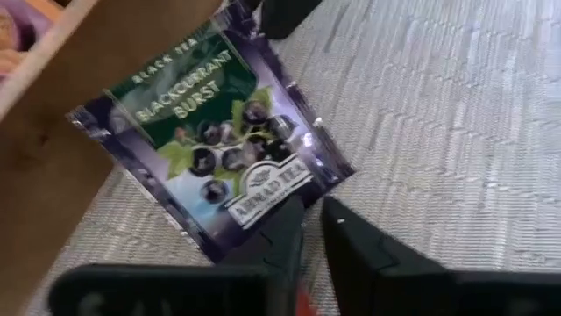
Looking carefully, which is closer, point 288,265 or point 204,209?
point 288,265

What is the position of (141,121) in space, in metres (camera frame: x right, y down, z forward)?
(-0.049, -0.013, 0.097)

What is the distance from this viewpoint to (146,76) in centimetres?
9.8

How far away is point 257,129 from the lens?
10.4 centimetres

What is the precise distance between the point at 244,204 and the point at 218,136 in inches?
1.02

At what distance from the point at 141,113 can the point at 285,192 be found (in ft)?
0.188

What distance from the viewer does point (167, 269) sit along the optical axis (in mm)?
36

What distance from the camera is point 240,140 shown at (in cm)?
10.3

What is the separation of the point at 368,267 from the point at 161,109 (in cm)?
8.2

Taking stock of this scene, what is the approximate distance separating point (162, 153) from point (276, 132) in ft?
0.134

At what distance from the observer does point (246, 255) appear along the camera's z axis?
62mm

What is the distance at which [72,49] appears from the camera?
108 mm

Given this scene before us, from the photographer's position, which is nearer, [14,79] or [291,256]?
[291,256]

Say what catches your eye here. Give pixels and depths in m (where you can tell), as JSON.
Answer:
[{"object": "dark purple blackcurrant tea sachet", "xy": [215, 150], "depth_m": 0.101}, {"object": "grey mat", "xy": [438, 132]}]

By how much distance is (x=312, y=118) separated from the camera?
0.108 meters

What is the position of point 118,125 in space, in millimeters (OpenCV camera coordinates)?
(-56, -12, 95)

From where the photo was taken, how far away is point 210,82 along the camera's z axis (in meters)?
0.102
